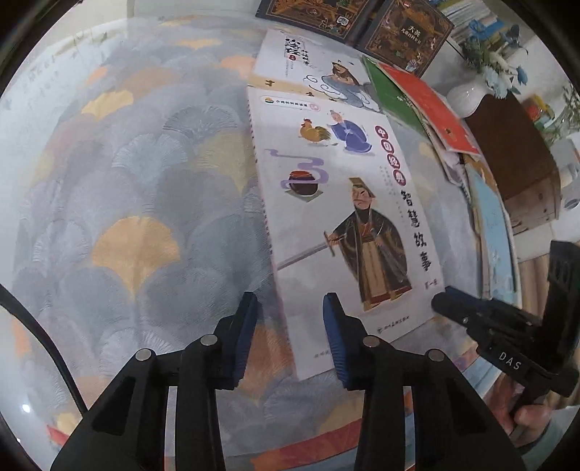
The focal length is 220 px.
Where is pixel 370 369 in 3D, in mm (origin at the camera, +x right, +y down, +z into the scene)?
(28, 44, 64)

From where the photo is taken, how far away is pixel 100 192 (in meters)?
0.105

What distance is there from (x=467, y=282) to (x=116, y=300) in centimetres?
32.7

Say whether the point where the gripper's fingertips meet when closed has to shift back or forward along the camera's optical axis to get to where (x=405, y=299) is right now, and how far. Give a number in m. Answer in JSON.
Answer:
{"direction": "forward", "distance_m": 0.028}

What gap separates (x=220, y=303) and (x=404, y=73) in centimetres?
51.4

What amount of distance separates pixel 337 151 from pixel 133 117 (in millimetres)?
173

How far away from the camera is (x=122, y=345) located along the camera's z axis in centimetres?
8.9

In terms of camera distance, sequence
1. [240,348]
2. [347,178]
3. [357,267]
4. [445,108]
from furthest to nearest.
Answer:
[445,108], [347,178], [357,267], [240,348]

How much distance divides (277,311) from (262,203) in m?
0.067

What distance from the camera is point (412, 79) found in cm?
31.3

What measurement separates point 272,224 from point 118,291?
0.103 metres

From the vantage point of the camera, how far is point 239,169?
5.59 inches

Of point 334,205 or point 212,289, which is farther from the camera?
point 334,205

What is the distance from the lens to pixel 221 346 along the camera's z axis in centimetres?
7.3

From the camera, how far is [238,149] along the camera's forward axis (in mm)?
146

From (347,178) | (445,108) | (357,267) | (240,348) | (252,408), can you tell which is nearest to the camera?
(240,348)

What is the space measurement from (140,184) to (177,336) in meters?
0.095

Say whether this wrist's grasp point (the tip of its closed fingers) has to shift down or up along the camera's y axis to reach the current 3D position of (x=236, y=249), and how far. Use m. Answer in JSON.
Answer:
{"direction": "up", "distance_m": 0.031}

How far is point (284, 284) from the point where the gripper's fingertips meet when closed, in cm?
0.9

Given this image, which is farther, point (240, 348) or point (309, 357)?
point (309, 357)

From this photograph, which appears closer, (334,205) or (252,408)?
(252,408)

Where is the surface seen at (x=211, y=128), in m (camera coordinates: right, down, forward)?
(-0.056, -0.085, 0.144)

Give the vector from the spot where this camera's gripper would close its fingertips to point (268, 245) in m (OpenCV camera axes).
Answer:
(-0.011, -0.033, 0.004)

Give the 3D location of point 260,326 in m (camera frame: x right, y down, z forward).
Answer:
(-0.015, 0.048, 0.120)

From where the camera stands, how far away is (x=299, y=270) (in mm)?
137

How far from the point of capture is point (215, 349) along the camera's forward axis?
0.070 meters

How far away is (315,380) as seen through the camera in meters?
0.119
